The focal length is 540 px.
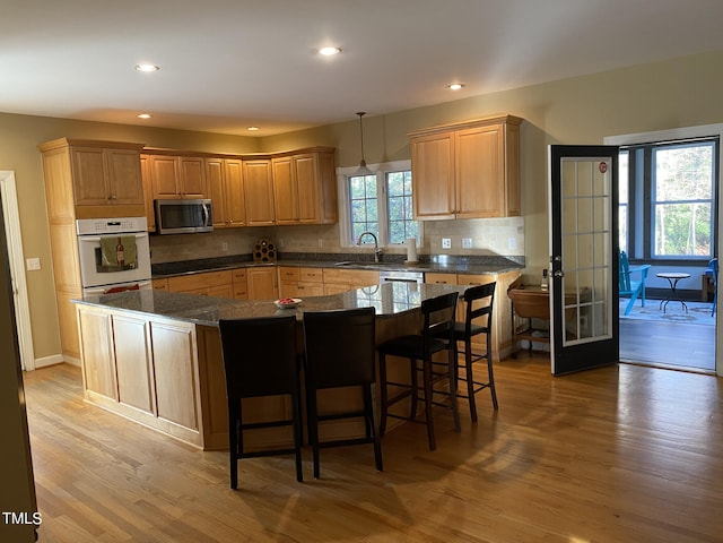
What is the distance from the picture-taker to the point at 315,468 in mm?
3045

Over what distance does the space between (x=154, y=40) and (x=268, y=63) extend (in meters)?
0.90

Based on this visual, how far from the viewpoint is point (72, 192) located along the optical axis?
17.4 ft

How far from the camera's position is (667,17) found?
3.46m

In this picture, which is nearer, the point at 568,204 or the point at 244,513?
the point at 244,513

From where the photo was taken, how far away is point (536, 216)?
5.41 meters

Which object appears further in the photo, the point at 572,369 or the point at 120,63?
the point at 572,369

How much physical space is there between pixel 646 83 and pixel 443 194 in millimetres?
2042

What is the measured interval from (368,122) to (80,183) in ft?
10.7

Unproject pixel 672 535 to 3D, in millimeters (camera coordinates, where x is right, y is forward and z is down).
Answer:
(1361, 2373, 1153)

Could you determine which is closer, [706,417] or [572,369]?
[706,417]

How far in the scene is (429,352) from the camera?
3279 mm

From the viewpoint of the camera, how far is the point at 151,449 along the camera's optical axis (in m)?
3.53

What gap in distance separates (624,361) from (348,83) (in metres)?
3.57

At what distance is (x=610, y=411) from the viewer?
3.84 meters

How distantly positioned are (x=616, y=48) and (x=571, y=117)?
1.03 m

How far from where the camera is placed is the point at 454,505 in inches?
106

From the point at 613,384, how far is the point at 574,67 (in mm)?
2679

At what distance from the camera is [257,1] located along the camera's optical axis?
2.92m

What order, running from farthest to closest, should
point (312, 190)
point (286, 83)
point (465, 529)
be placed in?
point (312, 190) > point (286, 83) > point (465, 529)

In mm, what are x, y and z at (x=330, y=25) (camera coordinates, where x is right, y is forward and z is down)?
(-190, 3320, -1503)

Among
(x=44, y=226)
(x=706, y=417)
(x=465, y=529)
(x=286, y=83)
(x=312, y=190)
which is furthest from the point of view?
(x=312, y=190)

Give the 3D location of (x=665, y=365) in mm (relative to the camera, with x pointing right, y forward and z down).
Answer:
(2697, 4809, 836)
